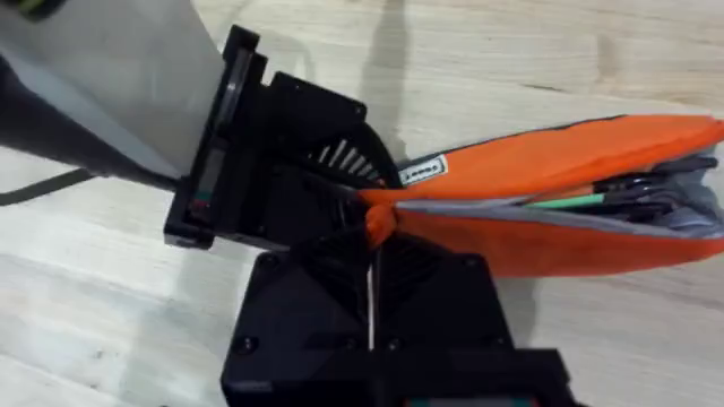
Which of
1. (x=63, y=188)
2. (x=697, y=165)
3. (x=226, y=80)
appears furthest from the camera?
(x=63, y=188)

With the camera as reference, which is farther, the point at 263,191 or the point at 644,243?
the point at 644,243

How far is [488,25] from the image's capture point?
333 mm

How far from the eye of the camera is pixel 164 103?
5.66 inches

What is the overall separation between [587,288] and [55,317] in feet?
1.48

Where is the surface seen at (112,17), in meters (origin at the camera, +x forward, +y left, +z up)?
(0.112, 0.069, 0.049)

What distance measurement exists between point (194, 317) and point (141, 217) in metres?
0.10

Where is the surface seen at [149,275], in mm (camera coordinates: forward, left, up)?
(365, 192, -69)

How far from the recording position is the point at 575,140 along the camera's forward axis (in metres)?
0.25

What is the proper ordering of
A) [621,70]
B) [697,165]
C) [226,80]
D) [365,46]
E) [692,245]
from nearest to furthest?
[226,80] < [692,245] < [697,165] < [621,70] < [365,46]

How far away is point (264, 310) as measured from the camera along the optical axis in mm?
127

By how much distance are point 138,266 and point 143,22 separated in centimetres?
30.3

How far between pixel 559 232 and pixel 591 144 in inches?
2.44

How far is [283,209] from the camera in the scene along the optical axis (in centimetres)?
19.5

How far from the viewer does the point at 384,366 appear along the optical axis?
0.10 meters

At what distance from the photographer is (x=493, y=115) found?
322mm

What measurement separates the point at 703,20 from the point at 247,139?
33.5 centimetres

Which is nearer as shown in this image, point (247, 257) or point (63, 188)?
point (247, 257)

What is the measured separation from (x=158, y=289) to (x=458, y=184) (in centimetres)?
27.9

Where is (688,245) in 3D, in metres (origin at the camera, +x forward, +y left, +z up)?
(0.227, -0.177, -0.027)

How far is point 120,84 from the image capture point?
0.12m

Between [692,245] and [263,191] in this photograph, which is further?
[692,245]

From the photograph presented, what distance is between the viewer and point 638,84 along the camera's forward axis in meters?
0.30
